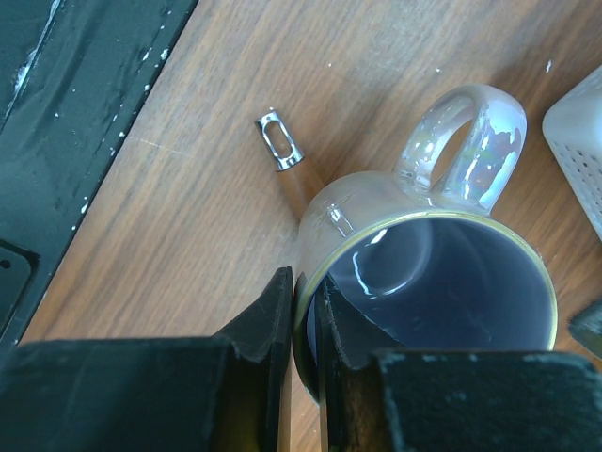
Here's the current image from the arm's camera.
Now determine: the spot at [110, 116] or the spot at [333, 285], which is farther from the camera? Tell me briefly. Farther: the spot at [110, 116]
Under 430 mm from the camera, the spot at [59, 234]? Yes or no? Yes.
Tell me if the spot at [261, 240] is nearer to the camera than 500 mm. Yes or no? Yes.
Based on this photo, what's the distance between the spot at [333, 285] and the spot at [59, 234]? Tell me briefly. 220 mm or so.
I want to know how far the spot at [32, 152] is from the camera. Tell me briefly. It's 232 mm away.
